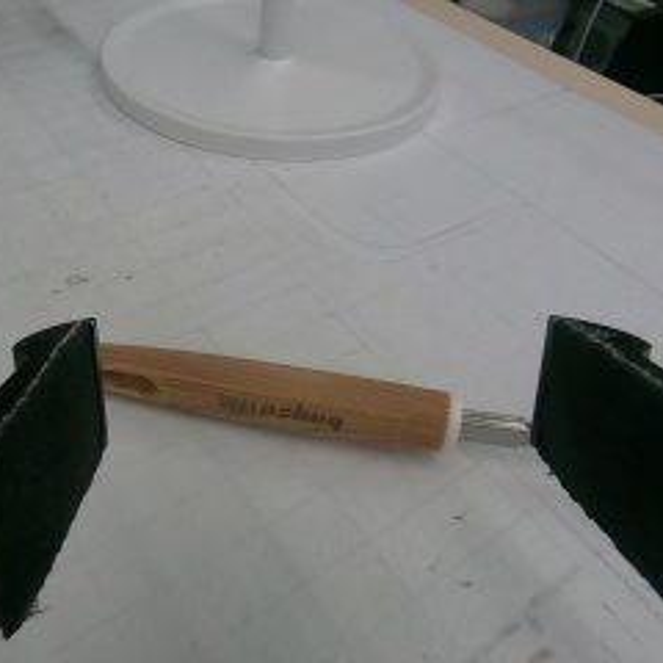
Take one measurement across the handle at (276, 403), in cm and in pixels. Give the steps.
Real size ≈ 2.0 cm
Opposite edges: (273, 427), (282, 364)
Size in the image = sqrt((282 - 273)^2 + (427 - 364)^2) = 64 px
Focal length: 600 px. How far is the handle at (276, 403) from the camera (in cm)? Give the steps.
Distance = focal length * real size / size in the image = 600 * 2.0 / 64 = 18.8 cm
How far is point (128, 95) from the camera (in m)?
0.322
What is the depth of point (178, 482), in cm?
17.7
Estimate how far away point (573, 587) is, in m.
0.161
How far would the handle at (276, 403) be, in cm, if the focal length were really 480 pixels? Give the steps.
Distance = focal length * real size / size in the image = 480 * 2.0 / 64 = 15.0 cm
